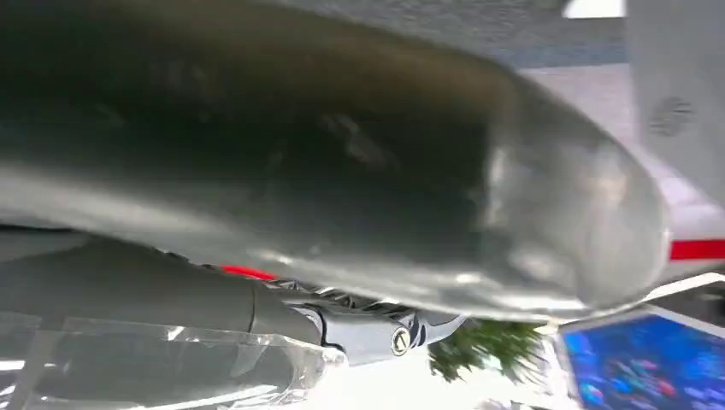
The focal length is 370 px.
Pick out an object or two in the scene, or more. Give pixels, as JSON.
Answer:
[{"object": "clear plastic card", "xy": [171, 368]}]

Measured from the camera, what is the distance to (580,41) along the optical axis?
4.102ft

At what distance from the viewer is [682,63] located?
0.770 m

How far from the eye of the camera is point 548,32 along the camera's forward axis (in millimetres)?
1201

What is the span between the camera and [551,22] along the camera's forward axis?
116.4 cm

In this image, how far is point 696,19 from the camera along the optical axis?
2.674 feet

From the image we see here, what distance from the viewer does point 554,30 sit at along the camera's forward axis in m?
1.194

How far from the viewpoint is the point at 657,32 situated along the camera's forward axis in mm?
802

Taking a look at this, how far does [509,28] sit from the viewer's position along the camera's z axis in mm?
1172
